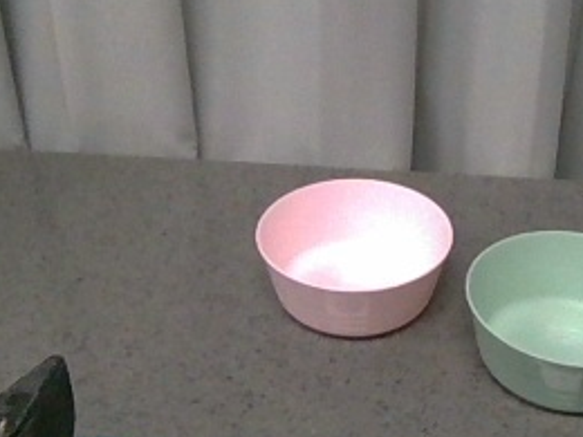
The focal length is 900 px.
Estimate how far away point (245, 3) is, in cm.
65.3
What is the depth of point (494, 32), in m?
0.647
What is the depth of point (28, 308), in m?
0.554
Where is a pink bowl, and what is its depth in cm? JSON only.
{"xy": [355, 249], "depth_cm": 59.6}
